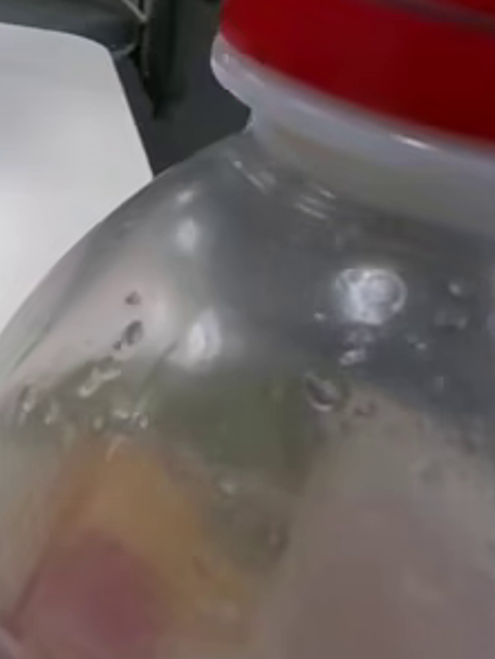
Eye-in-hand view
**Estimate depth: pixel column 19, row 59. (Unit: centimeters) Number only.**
70.4

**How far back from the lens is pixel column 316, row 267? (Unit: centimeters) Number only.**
6.0

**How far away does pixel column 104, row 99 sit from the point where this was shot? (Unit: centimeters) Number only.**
66.7

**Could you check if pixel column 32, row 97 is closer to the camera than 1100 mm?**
Yep.

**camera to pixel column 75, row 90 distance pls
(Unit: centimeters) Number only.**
66.6

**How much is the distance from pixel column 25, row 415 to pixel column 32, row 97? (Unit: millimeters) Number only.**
609

